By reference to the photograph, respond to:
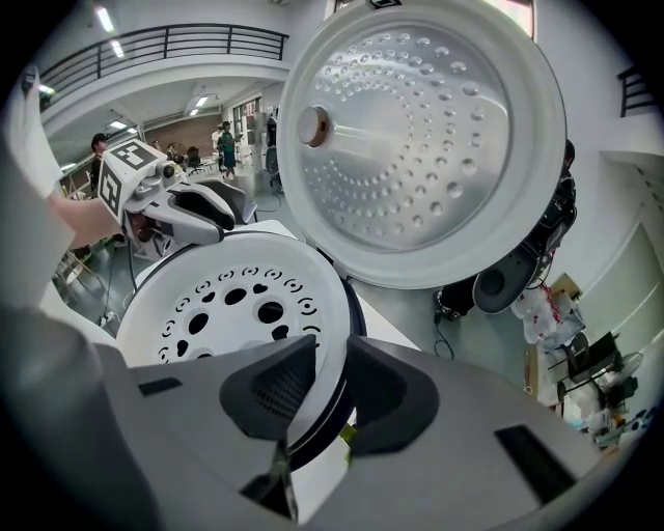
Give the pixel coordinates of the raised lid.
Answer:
[421,136]

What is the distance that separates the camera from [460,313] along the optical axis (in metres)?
1.25

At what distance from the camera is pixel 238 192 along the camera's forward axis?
1.02m

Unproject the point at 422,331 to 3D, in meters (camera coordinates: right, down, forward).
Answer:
(0.835, 0.658, 1.253)

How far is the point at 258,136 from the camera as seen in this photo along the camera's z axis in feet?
11.71

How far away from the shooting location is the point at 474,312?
53.07 inches

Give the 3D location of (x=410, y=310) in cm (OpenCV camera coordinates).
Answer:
(75.3, 48.9, 137.9)

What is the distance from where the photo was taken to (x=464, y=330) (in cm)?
122.2

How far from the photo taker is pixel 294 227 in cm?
208.4

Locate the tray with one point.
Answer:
[224,302]

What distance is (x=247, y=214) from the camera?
4.183 ft

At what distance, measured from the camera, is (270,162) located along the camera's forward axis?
2.00 meters
